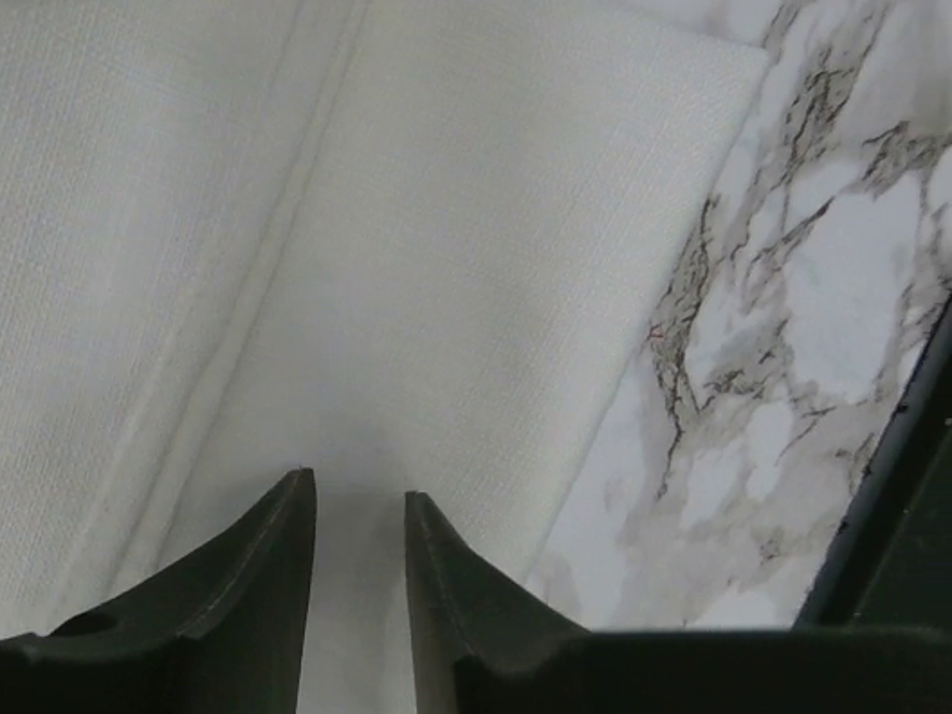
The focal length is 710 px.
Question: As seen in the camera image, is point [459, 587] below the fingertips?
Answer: Yes

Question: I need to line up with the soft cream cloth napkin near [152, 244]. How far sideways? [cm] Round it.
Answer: Left 4 centimetres

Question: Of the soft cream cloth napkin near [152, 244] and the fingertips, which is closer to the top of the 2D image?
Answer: The soft cream cloth napkin near [152, 244]

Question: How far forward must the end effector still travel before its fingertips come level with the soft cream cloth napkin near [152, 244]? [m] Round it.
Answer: Roughly 0.03 metres

